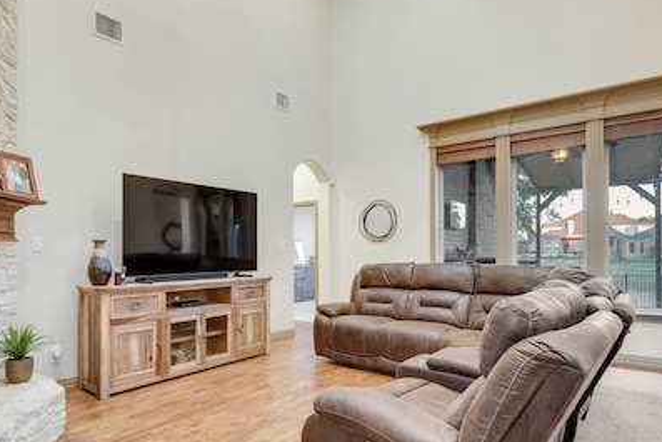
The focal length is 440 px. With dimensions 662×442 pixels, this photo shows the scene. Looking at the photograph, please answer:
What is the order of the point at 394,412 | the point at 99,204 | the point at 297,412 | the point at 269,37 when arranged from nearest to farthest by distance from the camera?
the point at 394,412
the point at 297,412
the point at 99,204
the point at 269,37

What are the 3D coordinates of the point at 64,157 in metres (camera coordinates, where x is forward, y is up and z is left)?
(3.58, 0.51, 2.22)

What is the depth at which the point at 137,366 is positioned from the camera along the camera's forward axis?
344 centimetres

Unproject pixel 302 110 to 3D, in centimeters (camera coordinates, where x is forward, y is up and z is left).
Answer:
(630, 152, 42)

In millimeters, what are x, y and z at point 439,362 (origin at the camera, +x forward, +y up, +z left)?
(2458, -809, -605)

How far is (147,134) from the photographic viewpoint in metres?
4.26

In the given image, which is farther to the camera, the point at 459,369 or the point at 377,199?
the point at 377,199

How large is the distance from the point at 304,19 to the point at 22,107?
13.8 ft

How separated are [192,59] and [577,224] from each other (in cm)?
459

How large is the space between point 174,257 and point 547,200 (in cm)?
418

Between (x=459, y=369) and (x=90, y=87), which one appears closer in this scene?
(x=459, y=369)

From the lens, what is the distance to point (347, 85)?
6.71 metres

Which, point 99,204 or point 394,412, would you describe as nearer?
point 394,412

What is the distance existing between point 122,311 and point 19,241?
0.90m

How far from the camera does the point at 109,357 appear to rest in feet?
10.7

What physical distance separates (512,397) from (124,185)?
11.2 ft

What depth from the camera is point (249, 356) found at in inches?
178

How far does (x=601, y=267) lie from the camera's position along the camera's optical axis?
15.5ft

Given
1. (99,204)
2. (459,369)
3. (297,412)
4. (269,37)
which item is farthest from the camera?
(269,37)

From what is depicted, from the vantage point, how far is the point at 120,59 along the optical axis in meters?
4.10

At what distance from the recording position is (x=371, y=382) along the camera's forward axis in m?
3.80

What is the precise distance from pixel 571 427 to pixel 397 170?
4244 millimetres

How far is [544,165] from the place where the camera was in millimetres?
5265
